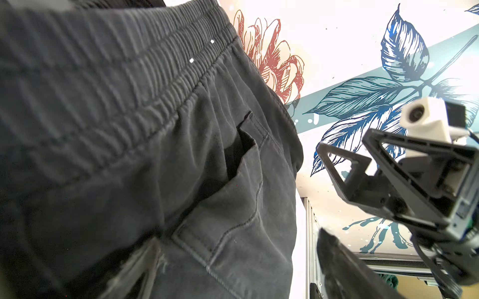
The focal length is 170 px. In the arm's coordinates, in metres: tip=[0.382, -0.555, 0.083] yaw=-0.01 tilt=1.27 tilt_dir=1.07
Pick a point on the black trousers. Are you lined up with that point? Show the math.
Black trousers: at (202, 126)
Going straight down, the gripper lands at: (224, 241)
Gap right in the image ≈ -0.029 m
Gap up in the image ≈ 0.062 m
Image right, in the arm's axes = (cos(yaw), sin(yaw)) = (cos(-0.01), sin(-0.01)) = (1.000, -0.010)
Image up, in the arm's axes = (-sin(yaw), cos(yaw)) = (0.010, 1.000)
Move = gap right · image right + gap up · image up = -0.029 · (1.000, -0.010) + 0.062 · (0.010, 1.000) = (-0.028, 0.062) m
Goal = tip + move = (0.382, -0.555) + (-0.028, 0.062) = (0.354, -0.493) m
Length of the move = √((-0.028)² + 0.062²) = 0.068 m
Lined up (within 0.02 m)? 0.068 ≥ 0.02, so no
